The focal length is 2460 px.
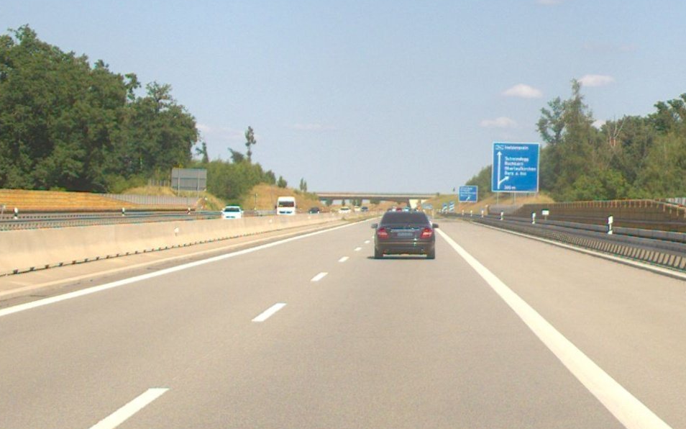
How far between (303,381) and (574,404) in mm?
3176

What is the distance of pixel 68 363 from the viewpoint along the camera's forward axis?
2323 centimetres

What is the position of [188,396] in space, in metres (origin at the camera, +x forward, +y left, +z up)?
(19.06, 1.19, -1.39)

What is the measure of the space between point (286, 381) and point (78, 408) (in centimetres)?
317

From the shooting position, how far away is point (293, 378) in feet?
69.4

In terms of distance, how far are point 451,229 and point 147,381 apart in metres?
48.1

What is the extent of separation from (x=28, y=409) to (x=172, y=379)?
304 centimetres

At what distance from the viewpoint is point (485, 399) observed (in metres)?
19.1

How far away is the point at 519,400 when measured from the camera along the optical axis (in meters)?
19.0

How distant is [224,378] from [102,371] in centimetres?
139

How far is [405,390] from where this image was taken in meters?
19.9

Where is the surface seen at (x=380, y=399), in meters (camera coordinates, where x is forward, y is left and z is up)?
(19.01, -0.29, -1.42)

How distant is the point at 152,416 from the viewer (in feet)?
57.2

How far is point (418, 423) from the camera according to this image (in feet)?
55.9

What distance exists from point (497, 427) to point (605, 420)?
3.63 feet

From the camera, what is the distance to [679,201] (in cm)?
7745

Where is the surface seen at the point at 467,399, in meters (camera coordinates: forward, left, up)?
(19.09, -0.97, -1.43)

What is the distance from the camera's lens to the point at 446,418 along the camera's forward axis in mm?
17430
